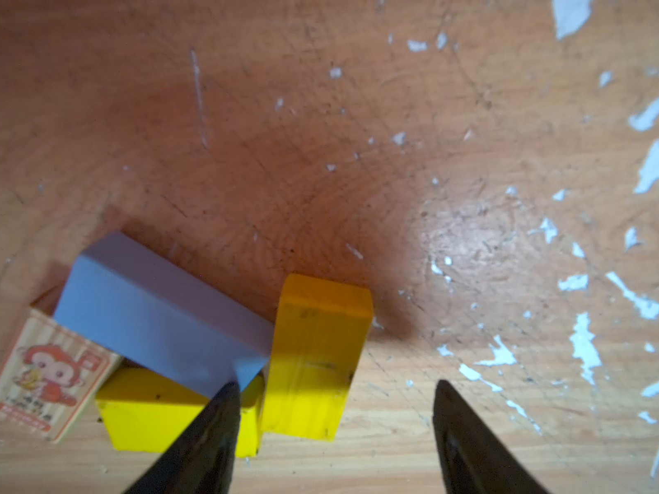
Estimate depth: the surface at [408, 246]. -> Around 88 mm.
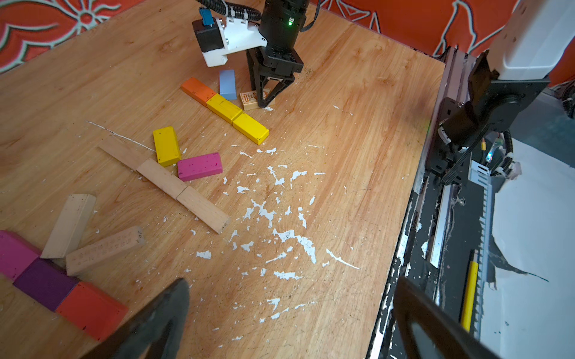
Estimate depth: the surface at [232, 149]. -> Around 337 mm.
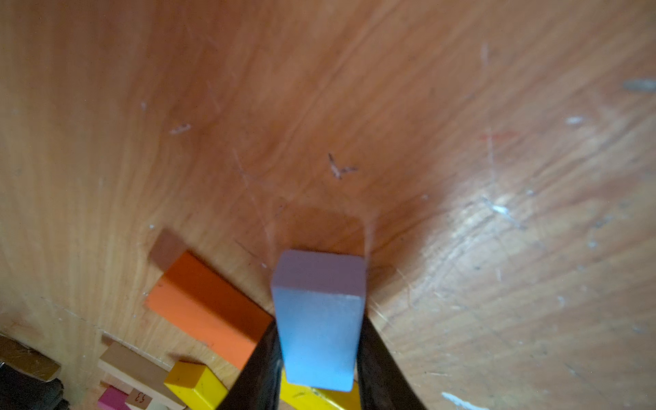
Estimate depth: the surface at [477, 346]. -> Around 88 mm.
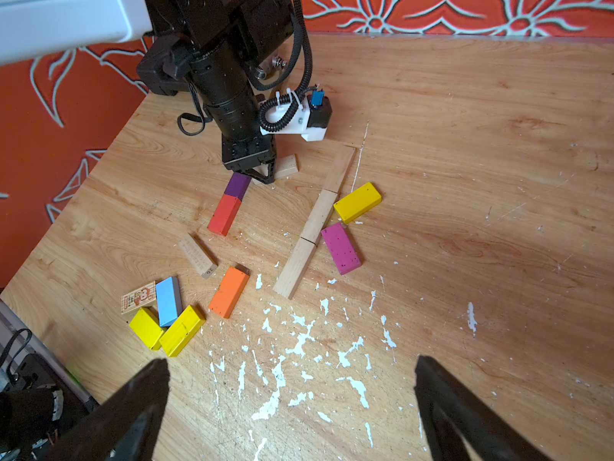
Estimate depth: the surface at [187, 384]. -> Around 330 mm.
